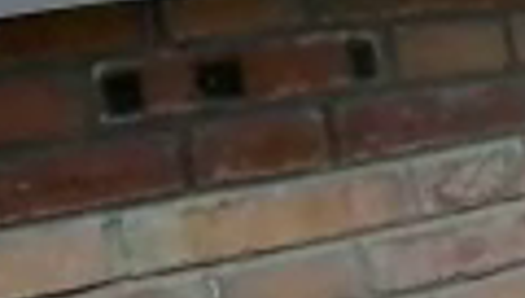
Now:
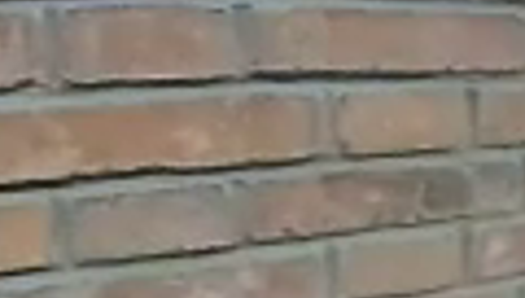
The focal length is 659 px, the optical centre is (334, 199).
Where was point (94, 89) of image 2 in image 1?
out of view
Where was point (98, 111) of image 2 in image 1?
out of view
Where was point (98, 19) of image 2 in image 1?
out of view
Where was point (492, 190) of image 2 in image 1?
out of view
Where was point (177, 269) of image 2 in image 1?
out of view
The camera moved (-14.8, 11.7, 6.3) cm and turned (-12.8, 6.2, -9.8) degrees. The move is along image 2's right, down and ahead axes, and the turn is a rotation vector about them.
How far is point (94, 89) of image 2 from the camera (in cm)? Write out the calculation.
Same point in image 1: out of view, so can't triangulate
Estimated depth ≈ 41.0 cm
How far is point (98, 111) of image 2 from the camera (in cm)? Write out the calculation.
Same point in image 1: out of view, so can't triangulate
Estimated depth ≈ 41.2 cm
